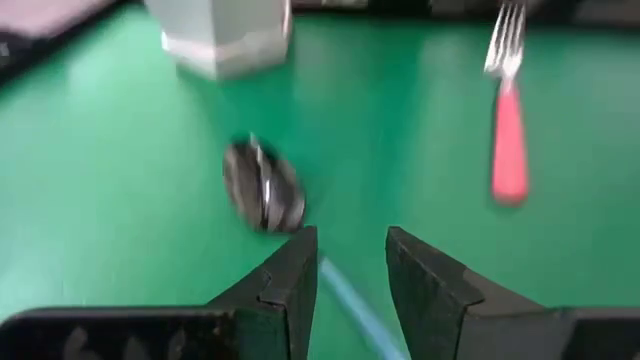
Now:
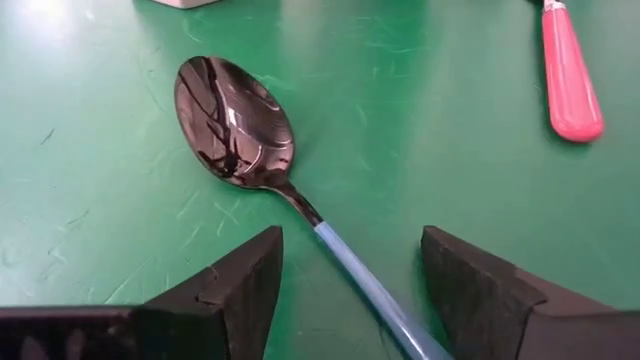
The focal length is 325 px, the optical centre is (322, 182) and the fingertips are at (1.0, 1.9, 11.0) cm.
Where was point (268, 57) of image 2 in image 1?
[284, 123]
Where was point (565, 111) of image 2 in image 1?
[502, 179]
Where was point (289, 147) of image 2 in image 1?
[302, 203]
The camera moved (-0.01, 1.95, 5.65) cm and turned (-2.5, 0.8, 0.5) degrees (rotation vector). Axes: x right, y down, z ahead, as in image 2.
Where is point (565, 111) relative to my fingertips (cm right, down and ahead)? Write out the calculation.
Match in image 1: (502, 179)
Lens distortion: small
Without the rotation = (502, 179) rotated by (2.5, -0.8, -0.5) degrees = (496, 163)
Parallax in x = 496 - 565 = -69 px
Pixels from centre = 496 - 322 = 174 px
Depth = (focal length * move right - pixels from centre * move ahead) / parallax = (325 * (-0.01) - 174 * 5.65) / (-69) = (-3.25 - 983.1) / (-69) = -986.35 / (-69) = 14.3 cm
Right of the camera = (x - centre x) * depth / focal length = (565 - 322) * 14.3 / 325 = 10.7 cm
Down from the camera = (y - centre y) * depth / focal length = (111 - 182) * 14.3 / 325 = -3.1 cm
Offset = (right, down, depth) - fingertips = (10.7, -3.1, 14.3) - (1.0, 1.9, 11.0) = (9.7, -5.0, 3.3) cm
Between the fingers? no
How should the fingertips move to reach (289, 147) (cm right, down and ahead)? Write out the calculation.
Match in image 1: (302, 203)
Lens distortion: small
Without the rotation = (302, 203) rotated by (2.5, -0.8, -0.5) degrees = (298, 189)
Parallax in y = 189 - 147 = 42 px
Pixels from centre = 189 - 182 = 7 px
Depth = (focal length * move down - pixels from centre * move ahead) / parallax = (325 * 1.95 - 7 * 5.65) / 42 = (633.75 - 39.55) / 42 = 594.2 / 42 = 14.1 cm
Right of the camera = (x - centre x) * depth / focal length = (289 - 322) * 14.1 / 325 = -1.4 cm
Down from the camera = (y - centre y) * depth / focal length = (147 - 182) * 14.1 / 325 = -1.5 cm
Offset = (right, down, depth) - fingertips = (-1.4, -1.5, 14.1) - (1.0, 1.9, 11.0) = (-2.4, -3.4, 3.1) cm
Between the fingers? no
